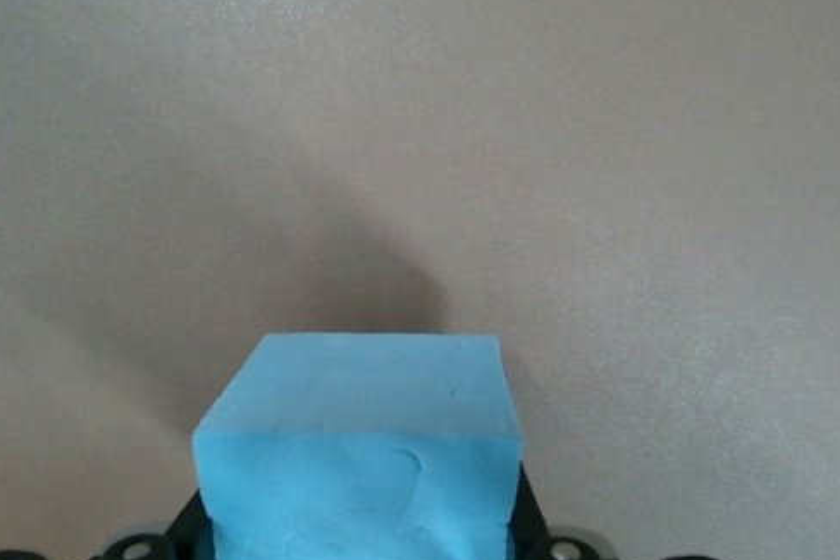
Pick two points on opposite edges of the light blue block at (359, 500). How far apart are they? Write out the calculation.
Physical size ≈ 5.7 cm
Opposite edges: (205, 500), (513, 500)
Apparent size = 513 - 205 = 308 px
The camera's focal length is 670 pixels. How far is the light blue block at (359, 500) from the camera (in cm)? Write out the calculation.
Distance from the camera = focal length * physical size / apparent size = 670 * 5.7 / 308 = 12.4 cm
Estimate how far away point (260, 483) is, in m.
0.122
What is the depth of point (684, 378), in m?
0.206
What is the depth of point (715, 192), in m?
0.197
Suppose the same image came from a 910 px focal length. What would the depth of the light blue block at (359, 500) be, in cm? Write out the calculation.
Distance from the camera = focal length * physical size / apparent size = 910 * 5.7 / 308 = 16.8 cm
